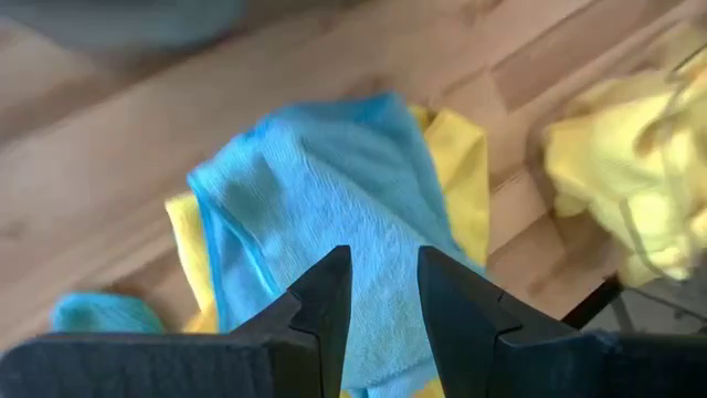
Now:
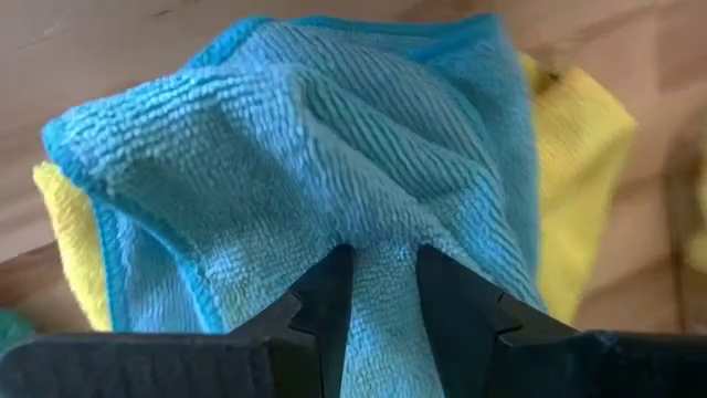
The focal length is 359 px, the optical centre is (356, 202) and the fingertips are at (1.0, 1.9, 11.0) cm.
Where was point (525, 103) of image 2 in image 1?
[418, 133]
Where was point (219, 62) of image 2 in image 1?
[261, 136]
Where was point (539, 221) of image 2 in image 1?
[443, 196]
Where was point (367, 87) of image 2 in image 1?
[332, 136]
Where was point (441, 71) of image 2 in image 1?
[370, 123]
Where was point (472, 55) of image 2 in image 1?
[384, 113]
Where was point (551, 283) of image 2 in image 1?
[466, 232]
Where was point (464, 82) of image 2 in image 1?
[383, 127]
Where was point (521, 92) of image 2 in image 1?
[411, 127]
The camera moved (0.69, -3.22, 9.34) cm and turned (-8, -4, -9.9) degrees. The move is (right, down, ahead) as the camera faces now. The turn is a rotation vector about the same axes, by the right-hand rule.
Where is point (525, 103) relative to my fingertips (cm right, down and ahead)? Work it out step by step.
Same point in image 1: (418, 133)
Lens distortion: small
With the camera's turn undone = (418, 133) rotated by (8, 4, 9.9) degrees = (463, 93)
Parallax in x = 463 − 525 = -62 px
Pixels from centre = 463 − 356 = 107 px
Depth = (focal length × move right − pixels from centre × move ahead) / parallax = (359 × 0.69 − 107 × 9.34) / (-62) = (247.71 − 999.38) / (-62) = -751.67 / (-62) = 12.1 cm
Right of the camera = (x − centre x) × depth / focal length = (525 − 356) × 12.1 / 359 = 5.7 cm
Down from the camera = (y − centre y) × depth / focal length = (103 − 202) × 12.1 / 359 = -3.3 cm
Offset = (right, down, depth) − fingertips = (5.7, -3.3, 12.1) − (1.0, 1.9, 11.0) = (4.7, -5.2, 1.1) cm
Between the fingers? no
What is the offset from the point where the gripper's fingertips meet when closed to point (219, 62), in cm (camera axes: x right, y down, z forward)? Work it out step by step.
Same point in image 1: (261, 136)
Lens distortion: small
With the camera's turn undone = (261, 136) rotated by (8, 4, 9.9) degrees = (301, 70)
Parallax in x = 301 − 219 = 82 px
Pixels from centre = 301 − 356 = -55 px
Depth = (focal length × move right − pixels from centre × move ahead) / parallax = (359 × 0.69 − (-55) × 9.34) / 82 = (247.71 − (-513.7)) / 82 = 761.41 / 82 = 9.3 cm
Right of the camera = (x − centre x) × depth / focal length = (219 − 356) × 9.3 / 359 = -3.5 cm
Down from the camera = (y − centre y) × depth / focal length = (62 − 202) × 9.3 / 359 = -3.6 cm
Offset = (right, down, depth) − fingertips = (-3.5, -3.6, 9.3) − (1.0, 1.9, 11.0) = (-4.5, -5.5, -1.7) cm
Between the fingers? no
